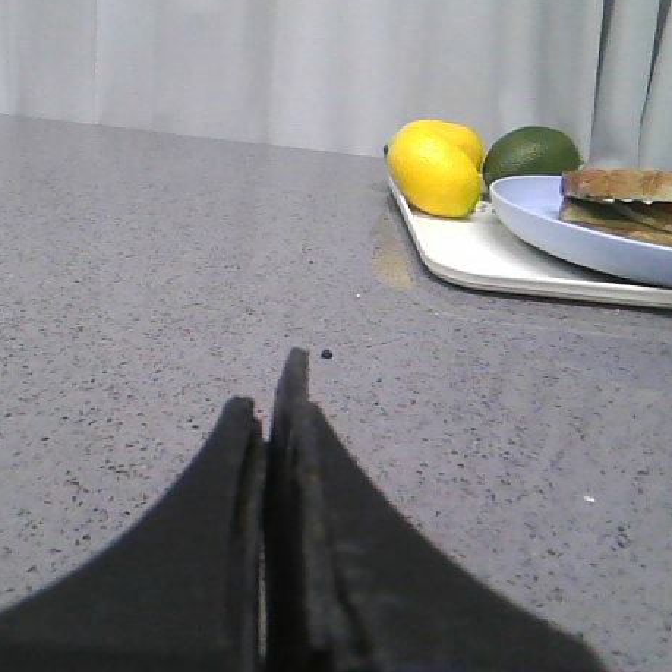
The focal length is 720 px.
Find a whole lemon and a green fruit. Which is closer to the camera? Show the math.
Whole lemon: at (435, 174), depth ≈ 54.5 cm
Green fruit: at (533, 148), depth ≈ 60.1 cm
Compare the depths: 54.5 < 60.1
Answer: whole lemon
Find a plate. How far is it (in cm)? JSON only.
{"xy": [650, 265], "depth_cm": 42.3}
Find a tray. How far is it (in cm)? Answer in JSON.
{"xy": [472, 251], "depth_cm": 50.0}
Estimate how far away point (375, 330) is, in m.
0.366
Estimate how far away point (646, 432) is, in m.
0.300
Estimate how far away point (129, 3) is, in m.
0.712
